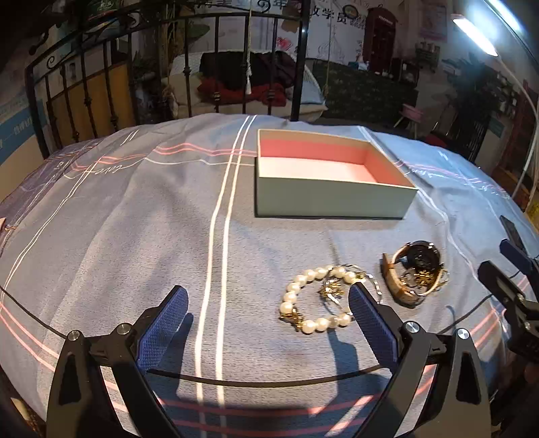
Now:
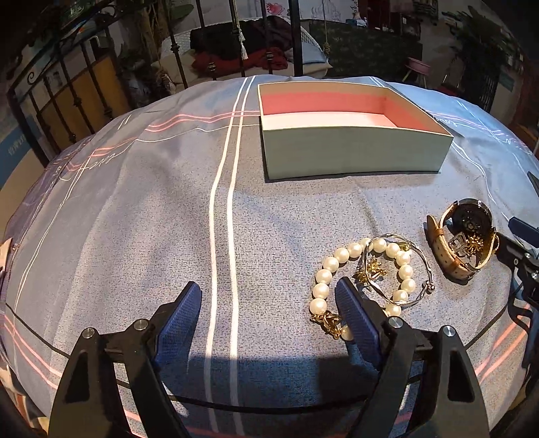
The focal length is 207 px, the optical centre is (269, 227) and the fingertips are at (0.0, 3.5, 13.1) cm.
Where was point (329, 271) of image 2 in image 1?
[298, 285]
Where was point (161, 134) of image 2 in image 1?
[168, 158]
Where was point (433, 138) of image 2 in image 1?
[399, 191]
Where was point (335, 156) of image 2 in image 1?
[313, 202]
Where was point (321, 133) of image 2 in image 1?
[305, 183]
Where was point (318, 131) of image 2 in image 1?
[303, 181]
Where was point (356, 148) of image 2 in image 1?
[331, 198]
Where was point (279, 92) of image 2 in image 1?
[275, 138]
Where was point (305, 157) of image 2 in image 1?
[289, 200]
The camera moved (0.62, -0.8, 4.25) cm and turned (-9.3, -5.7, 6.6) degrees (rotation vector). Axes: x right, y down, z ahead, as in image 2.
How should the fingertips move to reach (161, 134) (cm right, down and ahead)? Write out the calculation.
In image 1: (168, 158)
Lens distortion: too large to triangulate
Depth ≈ 25.0 cm
Right of the camera ≈ -15.6 cm
Down from the camera ≈ -13.4 cm
Offset = (right, down, depth) − fingertips = (-15.6, -13.4, 25.0) − (0.0, 3.5, 13.1) = (-15.6, -16.9, 11.9) cm
Is that point where the fingertips would close? no
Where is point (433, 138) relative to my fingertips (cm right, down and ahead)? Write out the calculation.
In image 1: (399, 191)
Lens distortion: too large to triangulate
Depth ≈ 13.7 cm
Right of the camera ≈ 15.7 cm
Down from the camera ≈ -8.4 cm
Offset = (right, down, depth) − fingertips = (15.7, -8.4, 13.7) − (0.0, 3.5, 13.1) = (15.7, -11.9, 0.6) cm
Is that point where the fingertips would close? no
